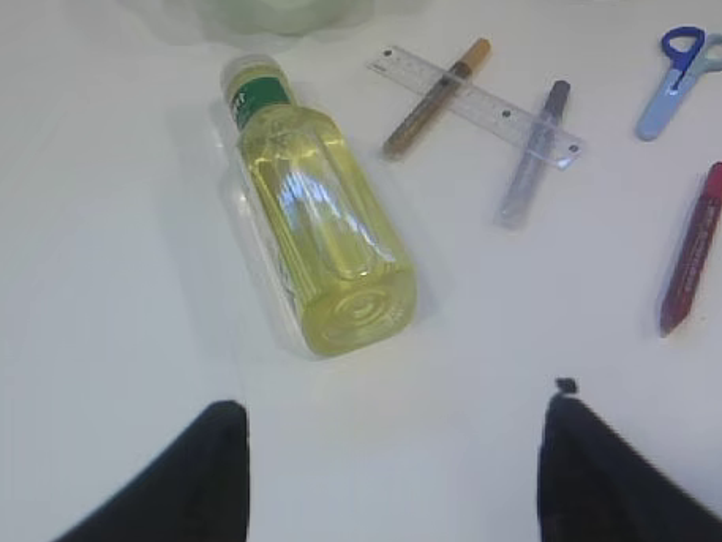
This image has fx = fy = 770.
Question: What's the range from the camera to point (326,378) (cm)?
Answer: about 39.9 centimeters

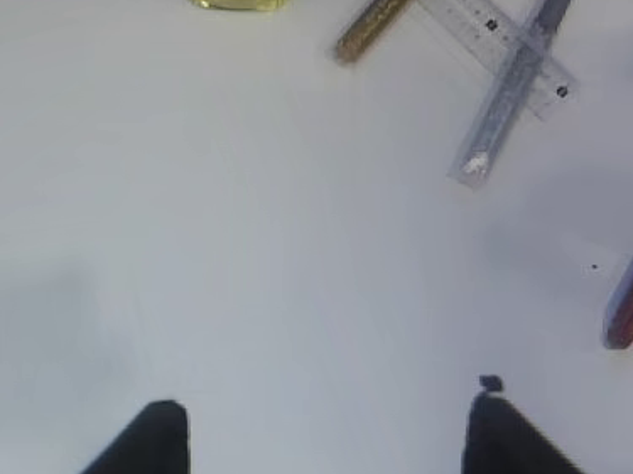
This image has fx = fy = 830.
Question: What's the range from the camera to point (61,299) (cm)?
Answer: about 38.4 centimeters

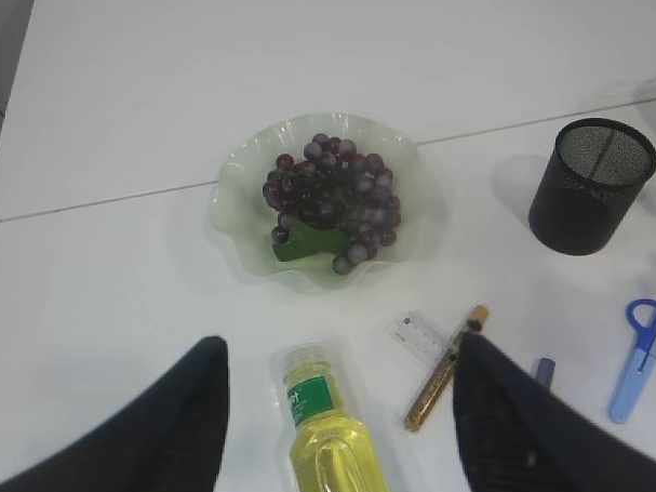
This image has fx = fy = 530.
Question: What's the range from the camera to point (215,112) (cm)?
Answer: about 66.9 centimeters

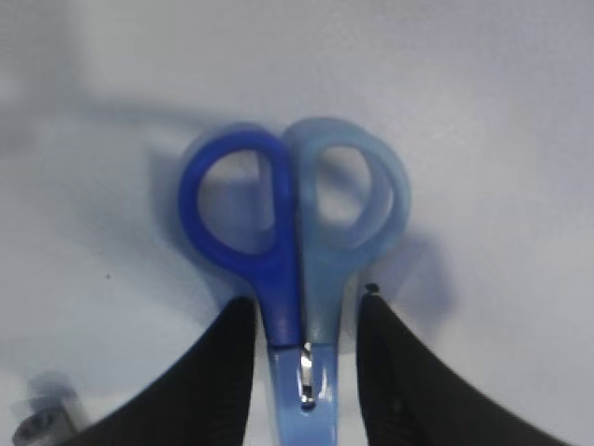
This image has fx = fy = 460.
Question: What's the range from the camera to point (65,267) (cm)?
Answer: about 11.0 centimeters

